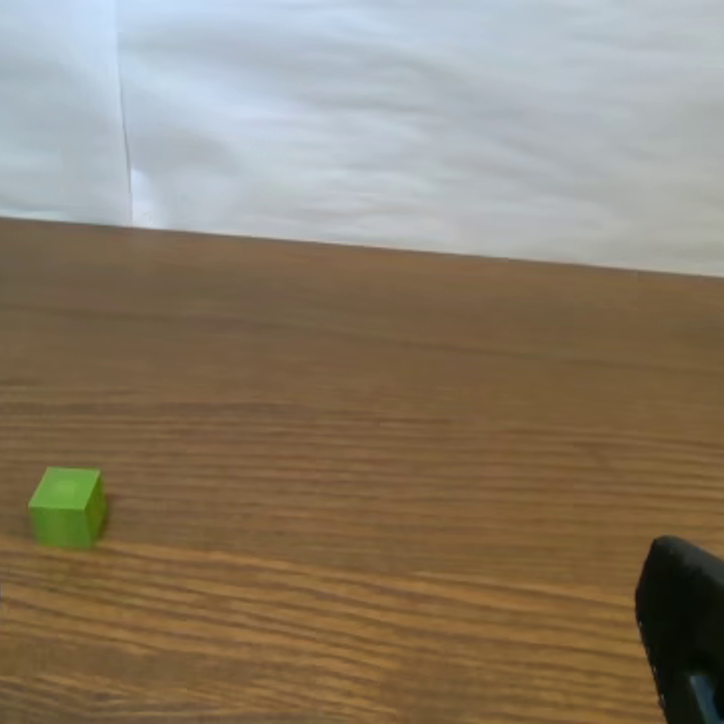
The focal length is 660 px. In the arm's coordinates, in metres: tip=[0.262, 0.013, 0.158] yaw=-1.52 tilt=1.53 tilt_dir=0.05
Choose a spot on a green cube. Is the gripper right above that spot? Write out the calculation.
Green cube: at (69, 505)
Spot straight below the gripper: below the picture
Offset right in the picture ≈ -0.109 m
Offset up in the picture ≈ 0.158 m
Picture right, in the arm's axes = (cos(yaw), sin(yaw)) = (cos(-1.52), sin(-1.52)) = (0.051, -0.999)
Picture up, in the arm's axes = (-sin(yaw), cos(yaw)) = (0.999, 0.051)
Move = offset right × picture right + offset up × picture up = -0.109 × (0.051, -0.999) + 0.158 × (0.999, 0.051) = (0.152, 0.117) m
Target = tip + move = (0.262, 0.013) + (0.152, 0.117) = (0.414, 0.130) m
Distance to move = √(0.152² + 0.117²) = 0.192 m
Lined up (within 0.02 m)? 0.192 ≥ 0.02, so no
